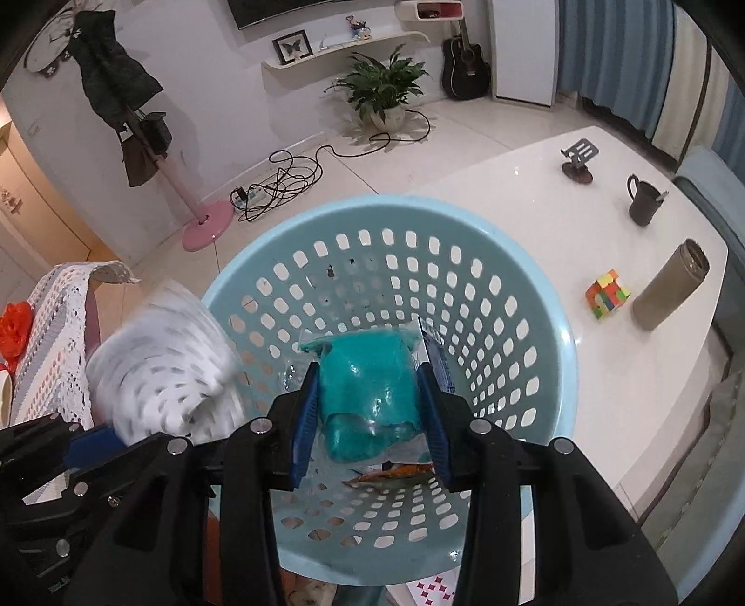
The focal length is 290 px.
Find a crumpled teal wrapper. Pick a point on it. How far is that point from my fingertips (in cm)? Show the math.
Where the fingertips would meet: pixel (374, 382), depth ~ 12.9 cm
Crumpled teal wrapper: pixel (368, 387), depth ~ 9.6 cm
Ahead = object depth - fingertip depth = 9.6 - 12.9 = -3.3 cm
Right of the fingertips ~ -0.2 cm
Down from the fingertips ~ -0.7 cm
Total distance = sqrt(ahead**2 + right**2 + down**2) = sqrt((-3.3)**2 + (-0.2)**2 + (-0.7)**2) = 3.4 cm
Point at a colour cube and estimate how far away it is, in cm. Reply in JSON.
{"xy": [608, 294], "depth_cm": 33.2}
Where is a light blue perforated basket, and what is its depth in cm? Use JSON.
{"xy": [373, 205], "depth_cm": 21.7}
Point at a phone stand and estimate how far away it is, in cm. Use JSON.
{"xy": [580, 161], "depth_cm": 48.9}
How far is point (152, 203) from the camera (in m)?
1.241
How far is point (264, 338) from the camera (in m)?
0.255
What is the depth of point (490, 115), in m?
1.456
